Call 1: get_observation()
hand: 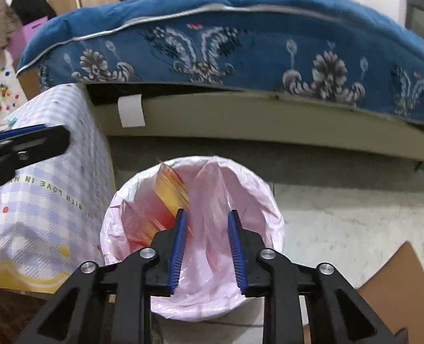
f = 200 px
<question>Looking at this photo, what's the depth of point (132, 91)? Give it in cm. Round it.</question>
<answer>49</answer>
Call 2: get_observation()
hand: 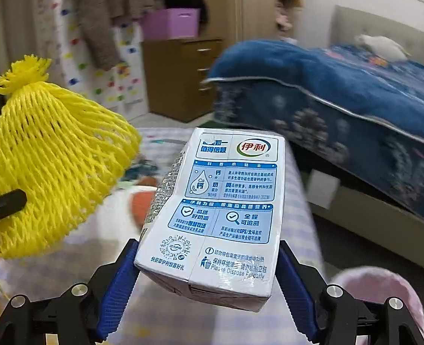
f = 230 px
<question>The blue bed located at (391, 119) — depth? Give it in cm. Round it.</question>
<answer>39</answer>
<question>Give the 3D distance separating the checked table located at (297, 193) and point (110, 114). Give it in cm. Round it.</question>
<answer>31</answer>
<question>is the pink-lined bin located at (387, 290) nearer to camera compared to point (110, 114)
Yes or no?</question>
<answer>No</answer>
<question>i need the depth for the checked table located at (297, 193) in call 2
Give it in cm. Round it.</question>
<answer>36</answer>
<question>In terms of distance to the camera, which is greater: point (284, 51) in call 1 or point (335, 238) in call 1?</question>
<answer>point (335, 238) in call 1</answer>
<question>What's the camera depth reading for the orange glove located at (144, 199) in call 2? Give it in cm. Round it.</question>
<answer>29</answer>
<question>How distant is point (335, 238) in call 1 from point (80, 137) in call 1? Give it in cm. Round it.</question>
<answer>72</answer>
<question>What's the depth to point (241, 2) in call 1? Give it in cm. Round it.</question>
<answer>27</answer>
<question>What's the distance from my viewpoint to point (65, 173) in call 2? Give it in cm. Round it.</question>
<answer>16</answer>
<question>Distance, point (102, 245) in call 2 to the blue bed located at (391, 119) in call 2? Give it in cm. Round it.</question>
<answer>60</answer>
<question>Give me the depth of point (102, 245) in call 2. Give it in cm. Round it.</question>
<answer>26</answer>
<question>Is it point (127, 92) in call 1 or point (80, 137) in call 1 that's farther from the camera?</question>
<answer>point (127, 92) in call 1</answer>
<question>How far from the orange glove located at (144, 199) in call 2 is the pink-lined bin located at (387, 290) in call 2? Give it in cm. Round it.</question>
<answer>53</answer>
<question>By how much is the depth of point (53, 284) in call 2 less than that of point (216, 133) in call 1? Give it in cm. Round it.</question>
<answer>38</answer>
